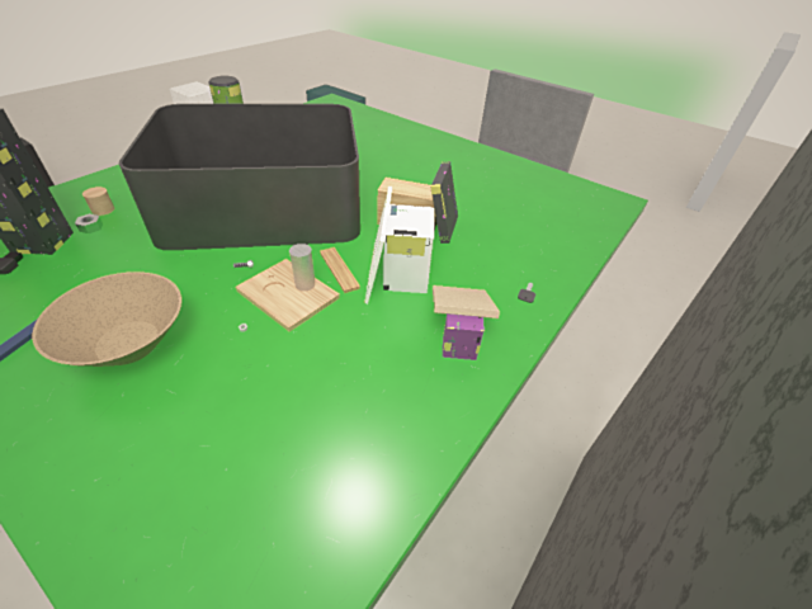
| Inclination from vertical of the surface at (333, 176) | 0 deg |
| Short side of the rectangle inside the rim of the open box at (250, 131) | 26.2 cm |
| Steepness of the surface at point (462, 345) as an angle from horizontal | 90 deg |
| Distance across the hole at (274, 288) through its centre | 3.2 cm |
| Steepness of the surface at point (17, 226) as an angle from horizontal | 90 deg |
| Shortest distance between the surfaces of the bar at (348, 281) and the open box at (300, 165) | 2.0 cm |
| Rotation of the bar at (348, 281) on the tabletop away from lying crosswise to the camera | 62 deg |
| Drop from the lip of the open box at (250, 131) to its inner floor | 13.6 cm |
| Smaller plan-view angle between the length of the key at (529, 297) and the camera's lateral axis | 65 deg |
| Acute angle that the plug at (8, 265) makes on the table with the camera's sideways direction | 86 deg |
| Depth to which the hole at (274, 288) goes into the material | 0.4 cm |
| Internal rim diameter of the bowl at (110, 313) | 15.2 cm |
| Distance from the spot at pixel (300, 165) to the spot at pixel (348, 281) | 38.5 cm |
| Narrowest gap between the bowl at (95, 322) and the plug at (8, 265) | 19.5 cm |
